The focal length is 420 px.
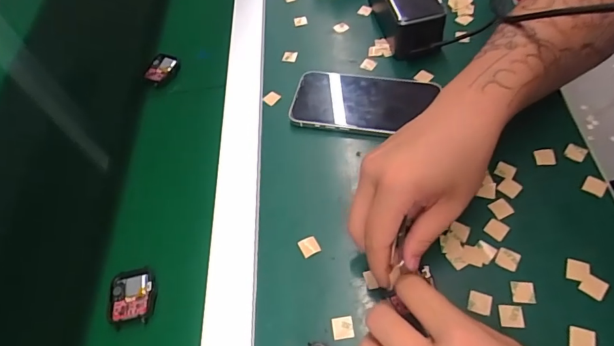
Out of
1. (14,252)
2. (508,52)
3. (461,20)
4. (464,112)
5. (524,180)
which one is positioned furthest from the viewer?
(14,252)

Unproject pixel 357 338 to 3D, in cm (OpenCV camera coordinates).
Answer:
(3.7, 12.1, 31.0)

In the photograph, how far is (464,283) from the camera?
32.4 cm

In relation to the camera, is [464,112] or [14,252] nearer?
[464,112]

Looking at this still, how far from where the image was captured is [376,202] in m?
0.28

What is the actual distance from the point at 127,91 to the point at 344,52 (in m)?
0.60

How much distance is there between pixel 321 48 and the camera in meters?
0.49

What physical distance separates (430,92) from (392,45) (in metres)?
0.09

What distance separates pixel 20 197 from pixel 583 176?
2.419ft

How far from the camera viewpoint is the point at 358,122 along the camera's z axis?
418 millimetres

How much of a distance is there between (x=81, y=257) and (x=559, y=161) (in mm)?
673

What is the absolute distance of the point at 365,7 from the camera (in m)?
0.52

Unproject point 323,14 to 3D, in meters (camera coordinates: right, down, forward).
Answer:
(0.021, -0.199, 0.532)

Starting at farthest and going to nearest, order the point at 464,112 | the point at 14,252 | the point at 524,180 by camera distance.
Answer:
1. the point at 14,252
2. the point at 524,180
3. the point at 464,112

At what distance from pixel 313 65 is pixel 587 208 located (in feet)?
0.99

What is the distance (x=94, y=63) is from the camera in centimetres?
82.5

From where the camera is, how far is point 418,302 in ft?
0.85

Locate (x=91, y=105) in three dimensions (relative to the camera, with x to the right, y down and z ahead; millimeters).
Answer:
(-457, -144, 895)

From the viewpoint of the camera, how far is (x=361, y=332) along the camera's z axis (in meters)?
0.31

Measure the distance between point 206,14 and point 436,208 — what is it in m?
0.52

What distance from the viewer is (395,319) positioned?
0.26 meters

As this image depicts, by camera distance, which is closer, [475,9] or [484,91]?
[484,91]

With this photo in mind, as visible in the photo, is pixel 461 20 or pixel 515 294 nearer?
pixel 515 294
